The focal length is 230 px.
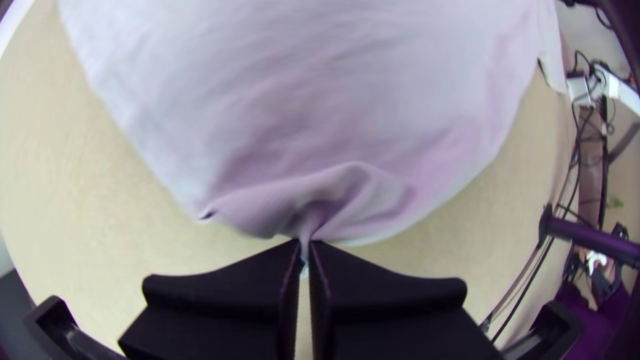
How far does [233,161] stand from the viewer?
11.6 centimetres

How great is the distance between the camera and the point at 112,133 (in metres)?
0.10

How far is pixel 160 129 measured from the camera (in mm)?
110

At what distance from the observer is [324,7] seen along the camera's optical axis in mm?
115

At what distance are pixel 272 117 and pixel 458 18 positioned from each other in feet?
0.60

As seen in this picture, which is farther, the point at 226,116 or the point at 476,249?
the point at 476,249

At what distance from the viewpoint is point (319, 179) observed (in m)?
0.12

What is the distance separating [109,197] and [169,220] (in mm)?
49

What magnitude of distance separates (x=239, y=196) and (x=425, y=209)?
114 mm

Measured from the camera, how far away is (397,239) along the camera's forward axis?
0.14 m

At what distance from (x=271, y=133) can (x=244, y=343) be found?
0.10 m

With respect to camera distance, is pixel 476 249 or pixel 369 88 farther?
pixel 476 249

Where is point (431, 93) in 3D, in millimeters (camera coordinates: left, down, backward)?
(-84, -60, -128)

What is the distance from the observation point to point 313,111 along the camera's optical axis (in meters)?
0.12

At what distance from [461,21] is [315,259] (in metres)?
0.22

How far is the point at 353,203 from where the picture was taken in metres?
0.12

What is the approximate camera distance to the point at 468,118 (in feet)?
0.43

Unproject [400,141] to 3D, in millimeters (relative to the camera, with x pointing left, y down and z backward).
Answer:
(-57, -25, -128)

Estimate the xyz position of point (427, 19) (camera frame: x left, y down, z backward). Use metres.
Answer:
(-0.094, -0.126, -0.125)

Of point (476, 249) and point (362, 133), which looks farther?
point (476, 249)

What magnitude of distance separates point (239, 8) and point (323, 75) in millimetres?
70
